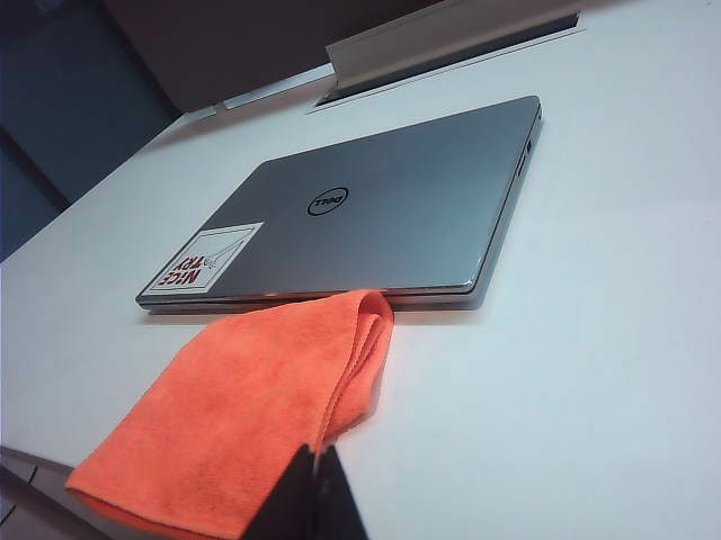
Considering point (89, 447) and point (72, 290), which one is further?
point (72, 290)

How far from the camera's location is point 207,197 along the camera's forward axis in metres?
0.634

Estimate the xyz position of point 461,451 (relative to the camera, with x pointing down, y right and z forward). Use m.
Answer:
(0.081, 0.042, 0.227)

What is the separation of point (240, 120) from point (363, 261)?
630 millimetres

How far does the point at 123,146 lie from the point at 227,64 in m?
0.678

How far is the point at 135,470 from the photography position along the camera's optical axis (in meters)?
0.284

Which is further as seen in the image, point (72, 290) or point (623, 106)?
point (72, 290)

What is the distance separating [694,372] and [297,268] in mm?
249

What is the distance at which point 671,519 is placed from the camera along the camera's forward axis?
175 mm

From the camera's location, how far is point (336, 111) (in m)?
0.697

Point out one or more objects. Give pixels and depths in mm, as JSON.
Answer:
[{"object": "laptop", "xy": [383, 215], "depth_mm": 380}, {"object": "rag", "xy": [248, 405], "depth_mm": 292}]

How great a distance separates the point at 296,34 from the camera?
33.58 inches

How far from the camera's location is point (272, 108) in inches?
34.06

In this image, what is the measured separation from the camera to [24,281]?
0.671 metres

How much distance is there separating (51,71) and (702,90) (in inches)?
56.43

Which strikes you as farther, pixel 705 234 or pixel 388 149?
pixel 388 149

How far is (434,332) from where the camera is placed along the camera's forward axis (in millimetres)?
291

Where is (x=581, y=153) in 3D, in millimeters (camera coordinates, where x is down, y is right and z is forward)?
(-83, 155, 370)
